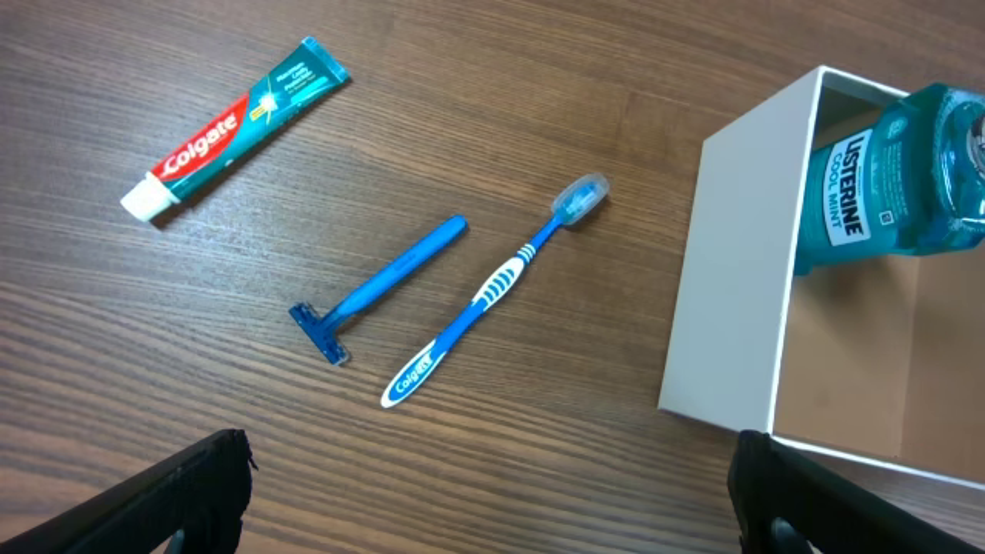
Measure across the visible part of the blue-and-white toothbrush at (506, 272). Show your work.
Real size ≈ 18.8 cm
Edges: (380, 401), (602, 175)
Size in pixels = sqrt((602 - 380)^2 + (401 - 175)^2) = 317 px
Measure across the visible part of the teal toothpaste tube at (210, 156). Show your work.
Real size ≈ 14.2 cm
Edges: (139, 217), (330, 55)
Size in pixels = sqrt((330 - 139)^2 + (217 - 55)^2) = 250 px
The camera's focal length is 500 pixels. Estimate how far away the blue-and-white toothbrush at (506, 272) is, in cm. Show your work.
Depth = focal length * real size / size in pixels = 500 * 18.8 / 317 = 29.7 cm
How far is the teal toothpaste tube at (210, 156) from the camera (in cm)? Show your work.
Depth = focal length * real size / size in pixels = 500 * 14.2 / 250 = 28.4 cm
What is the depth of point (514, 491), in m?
0.297
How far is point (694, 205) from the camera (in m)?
0.333
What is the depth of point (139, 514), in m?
0.067
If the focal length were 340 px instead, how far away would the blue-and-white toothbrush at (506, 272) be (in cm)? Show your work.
Depth = focal length * real size / size in pixels = 340 * 18.8 / 317 = 20.2 cm
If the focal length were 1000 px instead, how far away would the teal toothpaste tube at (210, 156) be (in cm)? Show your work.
Depth = focal length * real size / size in pixels = 1000 * 14.2 / 250 = 56.8 cm
